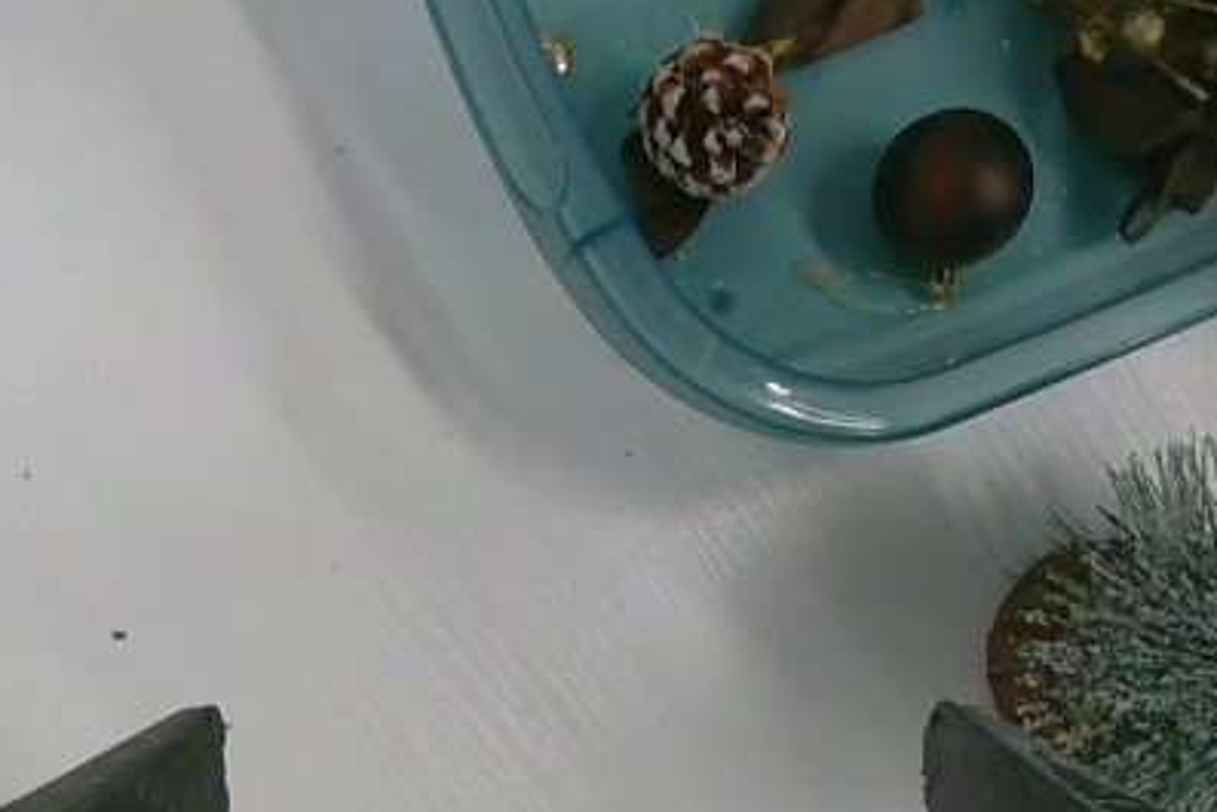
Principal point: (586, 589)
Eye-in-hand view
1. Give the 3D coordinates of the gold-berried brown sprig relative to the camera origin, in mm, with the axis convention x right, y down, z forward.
(188, -180, 380)
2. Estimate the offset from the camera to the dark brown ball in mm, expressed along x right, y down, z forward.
(107, -120, 350)
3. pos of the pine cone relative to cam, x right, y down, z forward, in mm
(37, -136, 343)
